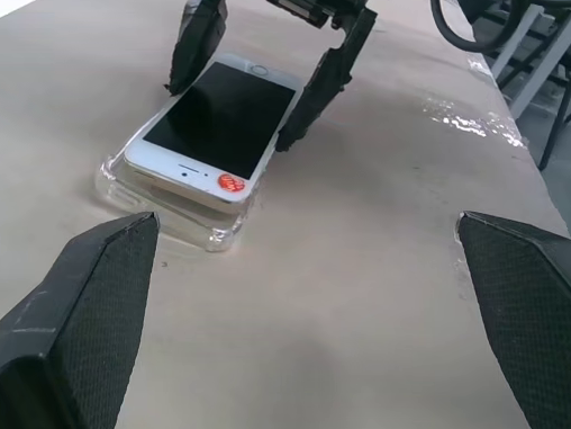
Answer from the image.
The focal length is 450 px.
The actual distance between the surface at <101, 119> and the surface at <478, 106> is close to 10 in.
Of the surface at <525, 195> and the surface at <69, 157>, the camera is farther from the surface at <525, 195>.
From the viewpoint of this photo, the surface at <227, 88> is 9 in away.
